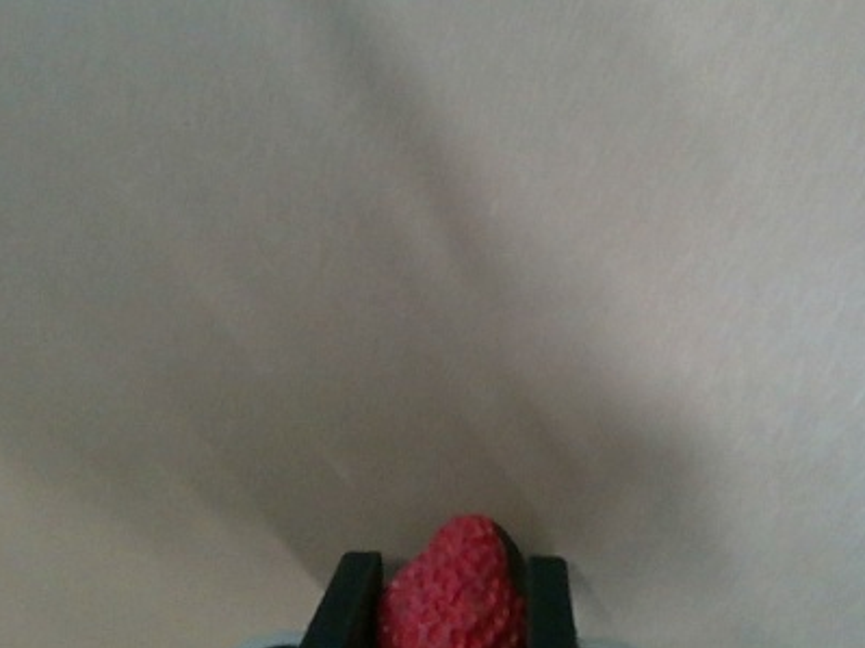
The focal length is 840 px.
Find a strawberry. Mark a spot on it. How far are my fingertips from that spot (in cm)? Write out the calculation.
Where the fingertips would meet: at (452, 636), depth ~ 16.4 cm
Strawberry: at (452, 625), depth ~ 13.2 cm
Forward = object depth - fingertip depth = 13.2 - 16.4 = -3.2 cm
Right of the fingertips ~ 0.2 cm
Down from the fingertips ~ -1.4 cm
Distance = sqrt(forward**2 + right**2 + down**2) = sqrt((-3.2)**2 + 0.2**2 + (-1.4)**2) = 3.5 cm
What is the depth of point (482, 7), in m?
0.140
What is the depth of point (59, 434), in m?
0.165
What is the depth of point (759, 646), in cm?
15.3
